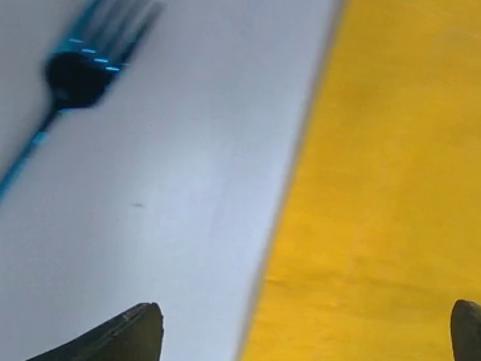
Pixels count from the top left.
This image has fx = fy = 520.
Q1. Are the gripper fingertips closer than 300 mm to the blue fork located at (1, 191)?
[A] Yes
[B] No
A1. [A]

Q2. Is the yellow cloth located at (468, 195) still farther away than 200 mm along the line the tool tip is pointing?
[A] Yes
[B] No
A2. [B]

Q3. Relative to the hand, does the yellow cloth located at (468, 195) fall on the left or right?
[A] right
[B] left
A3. [A]

